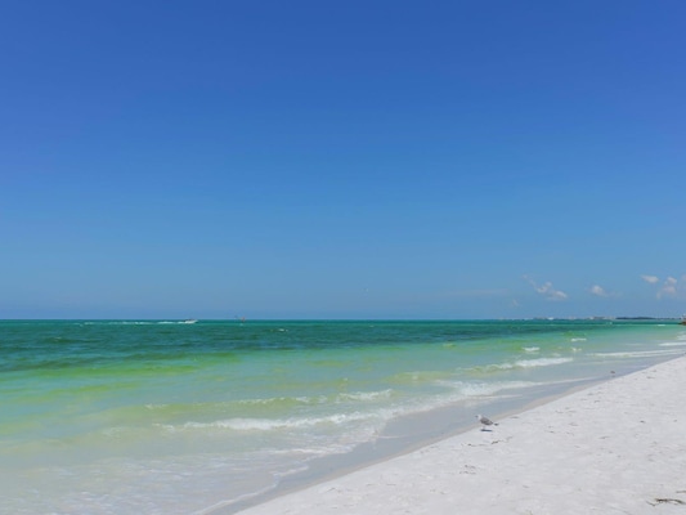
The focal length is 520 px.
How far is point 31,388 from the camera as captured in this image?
654 inches

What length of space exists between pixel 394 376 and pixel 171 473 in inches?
467

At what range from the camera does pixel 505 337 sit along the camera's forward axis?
56.3 metres

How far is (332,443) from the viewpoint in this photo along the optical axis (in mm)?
9323

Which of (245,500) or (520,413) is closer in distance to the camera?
(245,500)

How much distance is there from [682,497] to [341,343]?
132 ft

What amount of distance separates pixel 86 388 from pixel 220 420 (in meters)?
7.25

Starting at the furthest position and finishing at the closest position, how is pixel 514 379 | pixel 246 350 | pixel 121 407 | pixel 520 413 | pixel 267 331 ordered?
pixel 267 331 > pixel 246 350 > pixel 514 379 > pixel 121 407 > pixel 520 413

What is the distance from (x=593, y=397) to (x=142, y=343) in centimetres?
3779

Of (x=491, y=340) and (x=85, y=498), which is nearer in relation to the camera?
(x=85, y=498)

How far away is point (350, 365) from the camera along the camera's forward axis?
2365cm

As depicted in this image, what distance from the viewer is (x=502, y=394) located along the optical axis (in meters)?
14.5

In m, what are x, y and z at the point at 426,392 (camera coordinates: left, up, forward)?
(-2.45, -3.92, 15.12)

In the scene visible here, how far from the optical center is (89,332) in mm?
65717

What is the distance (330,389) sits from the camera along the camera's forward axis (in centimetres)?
1586

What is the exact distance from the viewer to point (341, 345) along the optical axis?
41049 millimetres

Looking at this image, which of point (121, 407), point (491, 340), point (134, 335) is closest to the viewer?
point (121, 407)

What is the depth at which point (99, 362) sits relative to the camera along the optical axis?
2584 cm

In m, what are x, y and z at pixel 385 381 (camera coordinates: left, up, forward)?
(-1.45, -4.20, 17.57)

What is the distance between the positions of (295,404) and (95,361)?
57.1ft

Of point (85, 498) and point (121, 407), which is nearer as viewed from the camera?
point (85, 498)

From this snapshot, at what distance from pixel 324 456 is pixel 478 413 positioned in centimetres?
461

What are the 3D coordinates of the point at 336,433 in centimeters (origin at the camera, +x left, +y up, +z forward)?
(11, -340, 1012)
